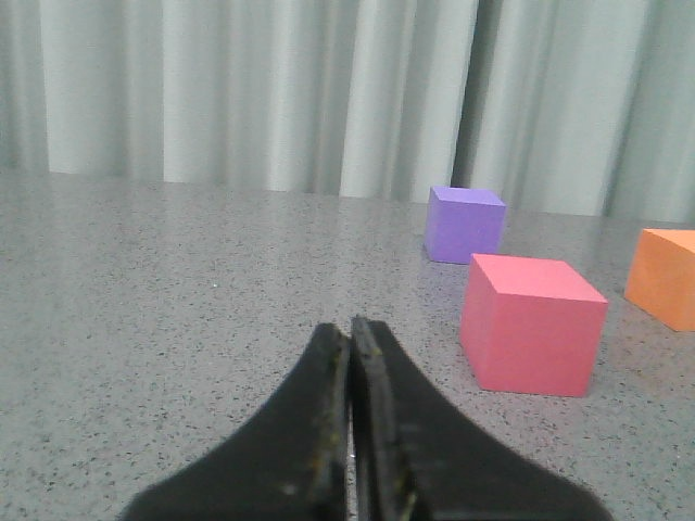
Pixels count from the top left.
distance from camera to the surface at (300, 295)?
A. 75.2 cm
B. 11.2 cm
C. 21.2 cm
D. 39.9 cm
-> D
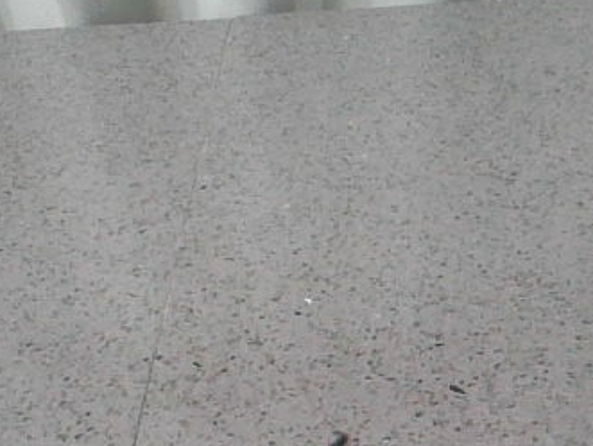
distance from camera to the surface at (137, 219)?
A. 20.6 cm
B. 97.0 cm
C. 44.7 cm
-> C
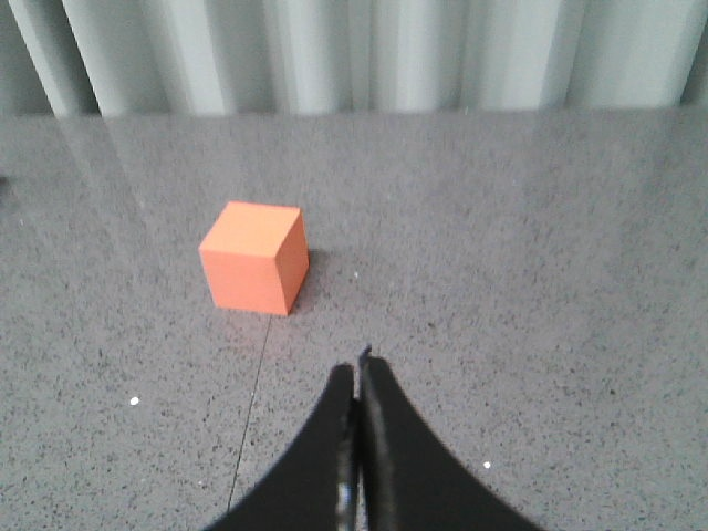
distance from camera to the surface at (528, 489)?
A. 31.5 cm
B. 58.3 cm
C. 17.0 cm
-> A
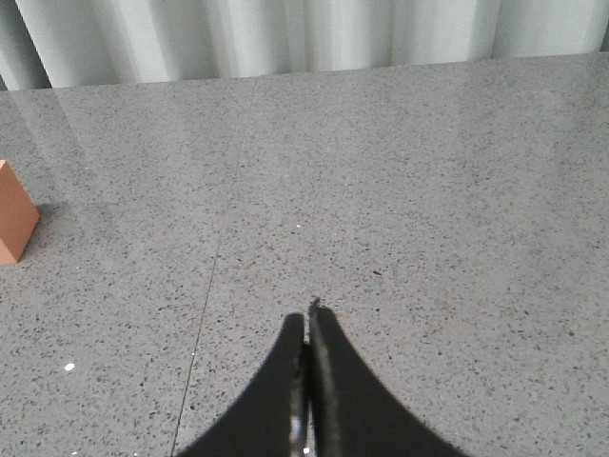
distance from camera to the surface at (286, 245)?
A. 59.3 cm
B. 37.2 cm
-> B
